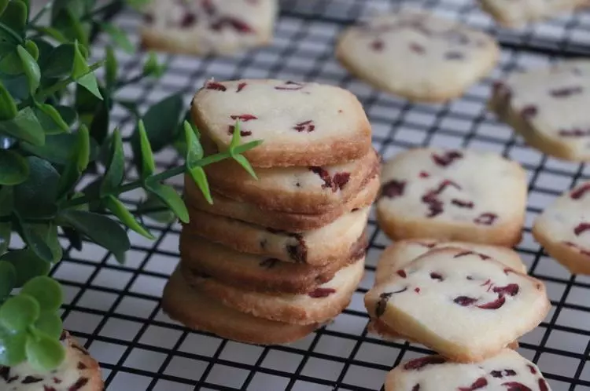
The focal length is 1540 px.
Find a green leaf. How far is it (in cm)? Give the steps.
Location: (98, 230)
Endpoints: (64, 210), (129, 247)
Apparent size = √((129 − 64)² + (247 − 210)²) = 75 px
Actual size ≈ 1.8 cm
Distance = focal length × actual size / apparent size = 1540 × 1.8 / 75 = 37.0 cm
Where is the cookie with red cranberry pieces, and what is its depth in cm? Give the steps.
Location: (459, 303)
Endpoints: (365, 298), (547, 309)
Apparent size = √((547 − 365)² + (309 − 298)²) = 182 px
Actual size ≈ 4.6 cm
Distance = focal length × actual size / apparent size = 1540 × 4.6 / 182 = 38.9 cm
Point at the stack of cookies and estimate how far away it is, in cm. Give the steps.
Location: (276, 214)
Endpoints: (245, 341), (307, 85)
Apparent size = √((307 − 245)² + (341 − 85)²) = 263 px
Actual size ≈ 6.6 cm
Distance = focal length × actual size / apparent size = 1540 × 6.6 / 263 = 38.6 cm
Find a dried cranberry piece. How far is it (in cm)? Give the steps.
Location: (423, 363)
Endpoints: (403, 367), (446, 359)
Apparent size = √((446 − 403)² + (367 − 359)²) = 44 px
Actual size ≈ 1.1 cm
Distance = focal length × actual size / apparent size = 1540 × 1.1 / 44 = 38.5 cm
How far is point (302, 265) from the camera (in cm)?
38.2
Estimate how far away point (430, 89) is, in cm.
50.7
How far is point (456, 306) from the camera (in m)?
0.380
